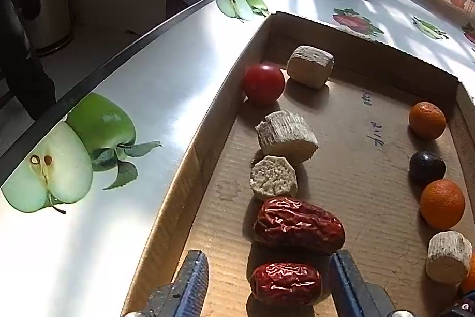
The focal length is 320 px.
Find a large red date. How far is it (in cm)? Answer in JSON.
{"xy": [299, 224], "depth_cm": 14.2}
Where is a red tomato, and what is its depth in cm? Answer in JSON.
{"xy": [264, 83], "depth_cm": 21.3}
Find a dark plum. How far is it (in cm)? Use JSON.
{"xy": [427, 167], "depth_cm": 19.9}
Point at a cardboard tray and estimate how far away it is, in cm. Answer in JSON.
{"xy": [167, 209], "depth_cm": 12.5}
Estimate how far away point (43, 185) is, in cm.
13.9
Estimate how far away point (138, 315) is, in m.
0.080
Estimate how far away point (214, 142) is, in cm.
18.0
